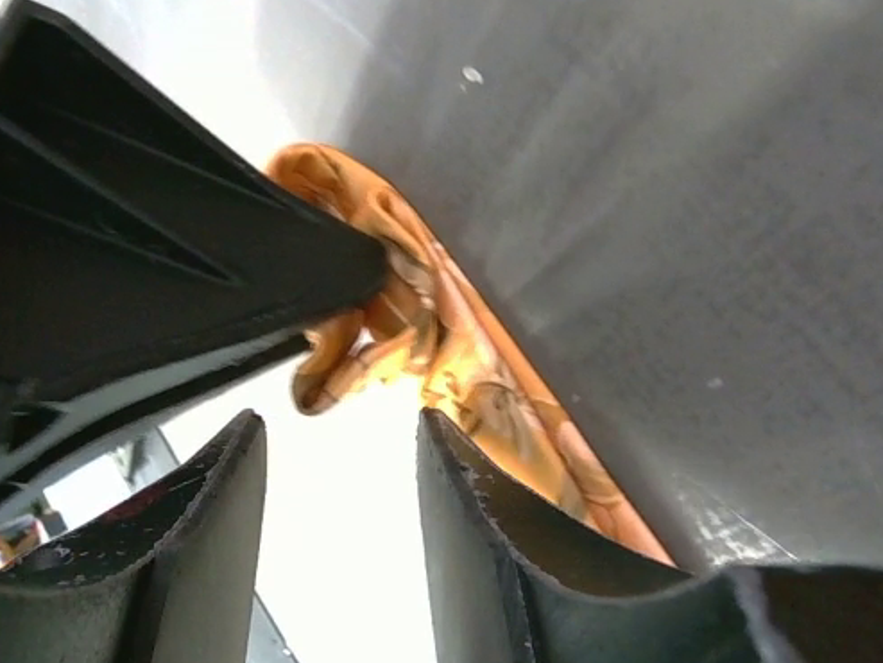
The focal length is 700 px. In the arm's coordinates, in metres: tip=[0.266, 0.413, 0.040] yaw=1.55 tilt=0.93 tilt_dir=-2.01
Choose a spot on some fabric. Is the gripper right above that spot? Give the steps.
Fabric: at (428, 330)
Going straight down, the gripper lands at: (411, 386)
Gap right in the image: about 0.007 m
Gap up in the image: about 0.019 m
Image right, in the arm's axes = (cos(yaw), sin(yaw)) = (cos(1.55), sin(1.55)) = (0.021, 1.000)
Image up, in the arm's axes = (-sin(yaw), cos(yaw)) = (-1.000, 0.021)
Move = gap right * image right + gap up * image up = 0.007 * (0.021, 1.000) + 0.019 * (-1.000, 0.021) = (-0.019, 0.007) m
New position = tip + move = (0.266, 0.413) + (-0.019, 0.007) = (0.247, 0.420) m
Distance to move = sqrt((-0.019)^2 + 0.007^2) = 0.02025 m
Lined up (within 0.02 m)? 0.02025 >= 0.02, so no
